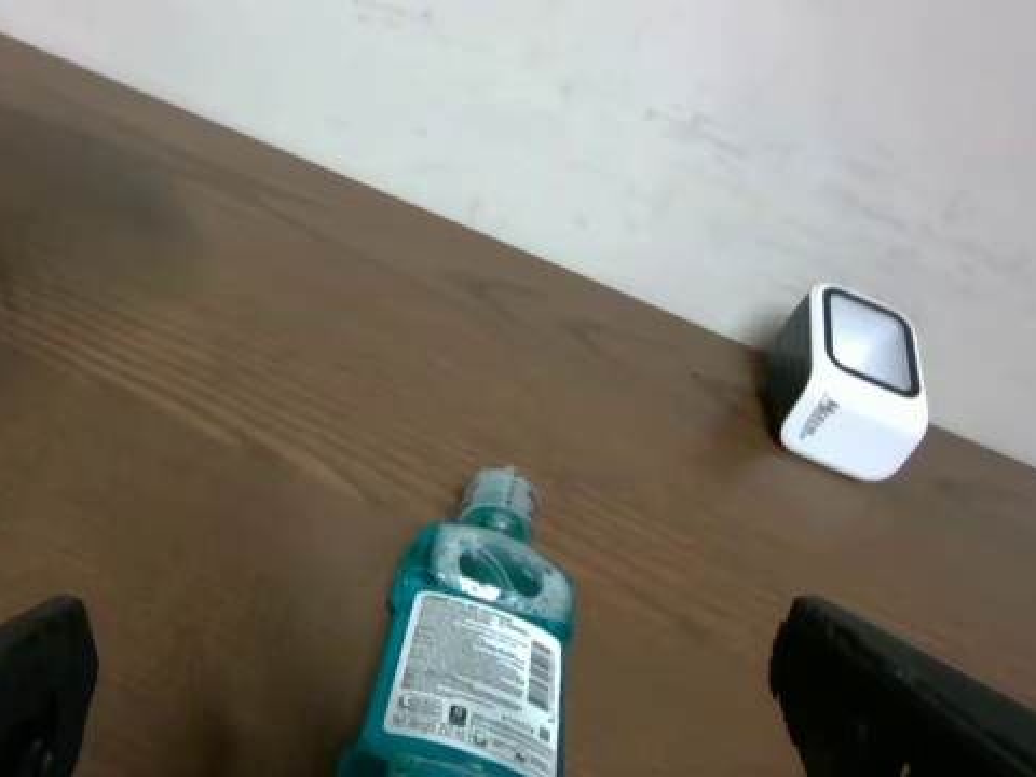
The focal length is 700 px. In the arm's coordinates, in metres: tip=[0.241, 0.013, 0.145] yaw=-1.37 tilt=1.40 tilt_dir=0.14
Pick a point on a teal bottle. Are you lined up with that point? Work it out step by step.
Teal bottle: pixel (460, 646)
Spot straight below the gripper: below the image
Gap right in the image ~ 0.052 m
Gap up in the image ~ 0.082 m
Image right, in the arm's axes = (cos(yaw), sin(yaw)) = (cos(-1.37), sin(-1.37)) = (0.199, -0.980)
Image up, in the arm's axes = (-sin(yaw), cos(yaw)) = (0.980, 0.199)
Move = gap right * image right + gap up * image up = 0.052 * (0.199, -0.980) + 0.082 * (0.980, 0.199) = (0.091, -0.035) m
Target = tip + move = (0.241, 0.013) + (0.091, -0.035) = (0.332, -0.022) m
Length of the move = sqrt(0.091**2 + (-0.035)**2) = 0.097 m
Lined up (within 0.02 m)? 0.097 >= 0.02, so no
